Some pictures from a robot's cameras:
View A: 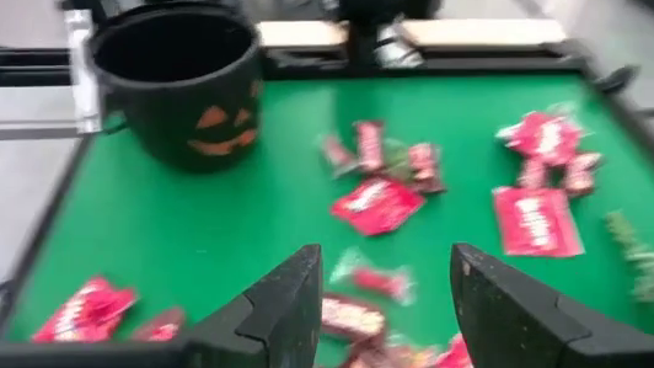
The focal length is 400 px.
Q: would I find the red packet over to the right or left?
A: right
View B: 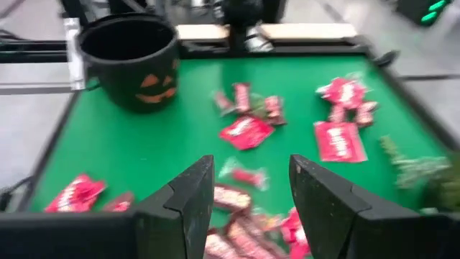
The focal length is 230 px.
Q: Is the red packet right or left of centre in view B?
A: right
